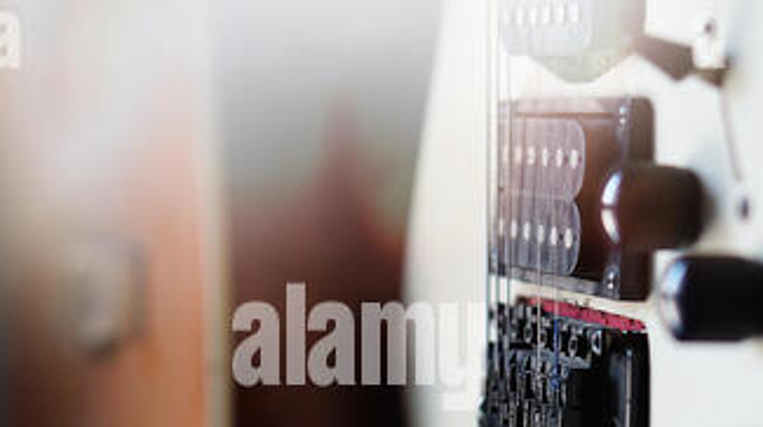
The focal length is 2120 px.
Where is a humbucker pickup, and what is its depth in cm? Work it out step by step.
Location: (566, 193)
Edge pixels: (569, 99), (569, 289)
Apparent span = 289 − 99 = 190 px
Physical span ≈ 4.3 cm
Distance from the camera = focal length × physical span ÷ apparent span = 2120 × 4.3 ÷ 190 = 48.0 cm
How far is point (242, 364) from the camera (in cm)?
59.3
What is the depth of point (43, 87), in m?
0.58
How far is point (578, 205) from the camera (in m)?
0.47
